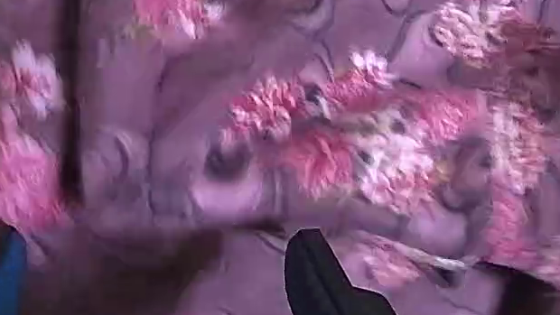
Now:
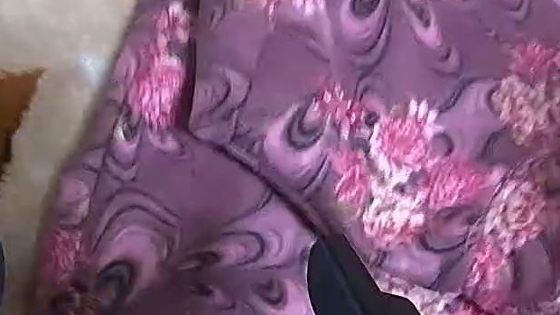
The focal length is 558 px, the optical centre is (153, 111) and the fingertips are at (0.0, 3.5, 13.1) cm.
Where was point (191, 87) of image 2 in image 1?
[72, 168]
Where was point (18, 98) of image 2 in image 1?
out of view
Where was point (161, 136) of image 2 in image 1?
[28, 249]
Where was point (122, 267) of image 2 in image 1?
out of view
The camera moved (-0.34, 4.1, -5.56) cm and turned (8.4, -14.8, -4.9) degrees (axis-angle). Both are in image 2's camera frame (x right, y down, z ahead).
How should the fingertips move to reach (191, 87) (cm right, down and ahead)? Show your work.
Same point in image 1: (72, 168)
Lens distortion: small
With the camera's turn undone = (72, 168) rotated by (-8.4, 14.8, 4.9) degrees = (209, 251)
Disparity in y = 251 - 87 = 164 px
Pixels from centre = 251 - 111 = 140 px
Depth = (focal length * move down - pixels from centre * move ahead) / disparity = (558 * 4.1 - 140 * (-5.56)) / 164 = (2287.8 - (-778.4)) / 164 = 3066.2 / 164 = 18.7 cm
Right of the camera = (x - centre x) * depth / focal length = (191 - 153) * 18.7 / 558 = 1.3 cm
Down from the camera = (y - centre y) * depth / focal length = (87 - 111) * 18.7 / 558 = -0.8 cm
Offset = (right, down, depth) - fingertips = (1.3, -0.8, 18.7) - (0.0, 3.5, 13.1) = (1.3, -4.3, 5.6) cm
Between the fingers? no
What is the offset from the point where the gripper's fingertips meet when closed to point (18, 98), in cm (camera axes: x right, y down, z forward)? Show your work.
Same point in image 1: out of view, so can't triangulate
Estimated depth: about 18.3 cm
Right of the camera = (x - centre x) * depth / focal length = (18 - 153) * 18.3 / 558 = -4.4 cm
Down from the camera = (y - centre y) * depth / focal length = (98 - 111) * 18.3 / 558 = -0.4 cm
Offset = (right, down, depth) - fingertips = (-4.4, -0.4, 18.3) - (0.0, 3.5, 13.1) = (-4.4, -3.9, 5.2) cm
Between the fingers? no
